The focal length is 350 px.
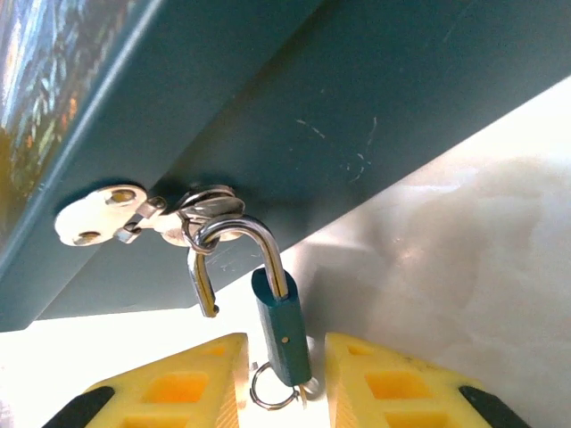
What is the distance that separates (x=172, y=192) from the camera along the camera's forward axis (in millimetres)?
75

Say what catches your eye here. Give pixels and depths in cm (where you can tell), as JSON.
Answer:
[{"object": "small ring", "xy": [269, 389]}, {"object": "hasp", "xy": [101, 215], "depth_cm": 6.8}, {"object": "box", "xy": [357, 107]}]

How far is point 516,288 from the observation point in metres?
0.076

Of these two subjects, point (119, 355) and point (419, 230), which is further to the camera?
point (119, 355)

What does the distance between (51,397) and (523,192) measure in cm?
34.6

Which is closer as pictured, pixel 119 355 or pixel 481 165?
pixel 481 165

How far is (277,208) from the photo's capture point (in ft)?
0.306

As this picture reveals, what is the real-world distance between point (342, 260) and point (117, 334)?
166mm

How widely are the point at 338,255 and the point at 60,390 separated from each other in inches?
10.79

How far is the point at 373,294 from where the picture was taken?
99 mm

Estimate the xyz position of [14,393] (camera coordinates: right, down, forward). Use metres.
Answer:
(-0.279, 0.181, 0.358)

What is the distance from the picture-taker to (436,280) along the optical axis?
0.088m

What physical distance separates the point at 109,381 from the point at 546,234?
3.68 inches

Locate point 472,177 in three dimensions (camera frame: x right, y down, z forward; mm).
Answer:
(45, -10, 85)

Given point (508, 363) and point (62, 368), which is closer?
point (508, 363)

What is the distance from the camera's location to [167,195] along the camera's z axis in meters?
0.076

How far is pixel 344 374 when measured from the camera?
69 mm

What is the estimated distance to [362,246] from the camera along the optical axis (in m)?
0.103
